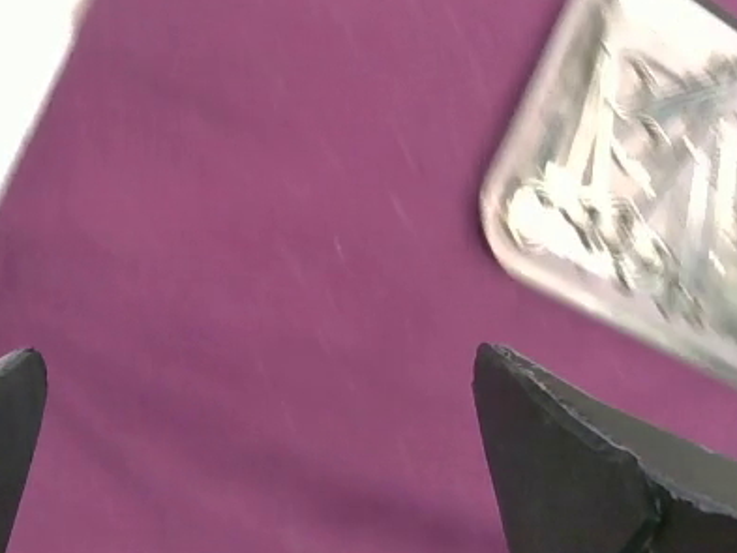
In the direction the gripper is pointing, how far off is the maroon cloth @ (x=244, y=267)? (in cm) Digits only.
12.5
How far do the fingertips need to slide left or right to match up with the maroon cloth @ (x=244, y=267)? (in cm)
left: 1.6
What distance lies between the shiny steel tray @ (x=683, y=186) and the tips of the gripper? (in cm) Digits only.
31.4
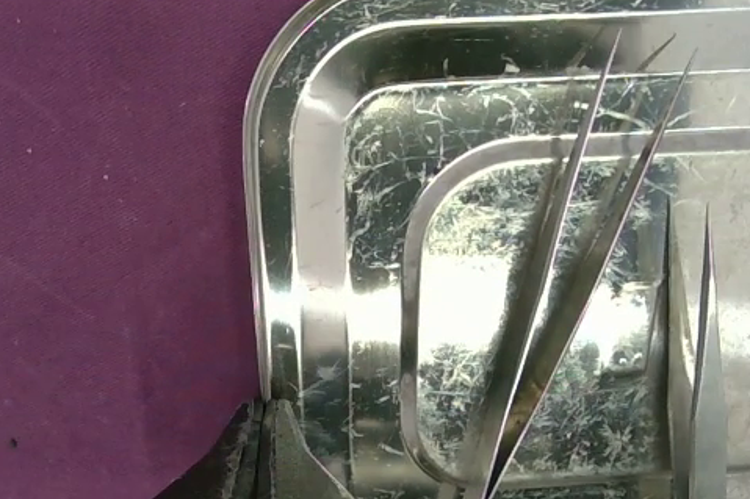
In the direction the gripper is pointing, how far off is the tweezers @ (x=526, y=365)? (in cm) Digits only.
0.8
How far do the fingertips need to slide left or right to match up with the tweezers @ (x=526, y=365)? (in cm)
right: 6.4
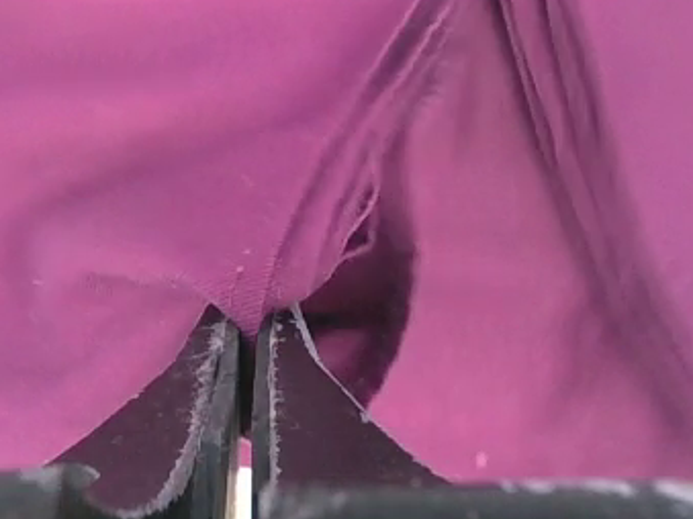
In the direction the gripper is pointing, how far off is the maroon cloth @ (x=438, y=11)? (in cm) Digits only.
9.3
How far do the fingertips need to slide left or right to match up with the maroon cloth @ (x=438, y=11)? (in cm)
right: 4.5
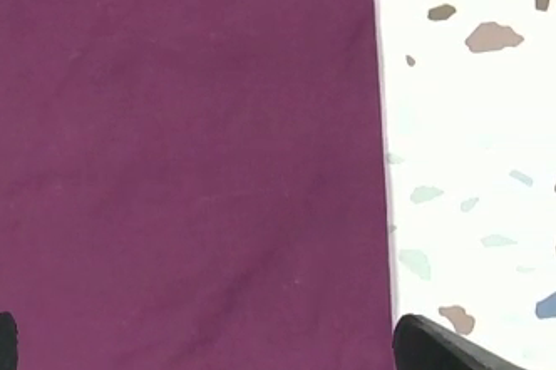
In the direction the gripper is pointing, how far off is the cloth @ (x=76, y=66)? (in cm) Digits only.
17.4
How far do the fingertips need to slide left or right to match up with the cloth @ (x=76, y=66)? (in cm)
left: 6.0
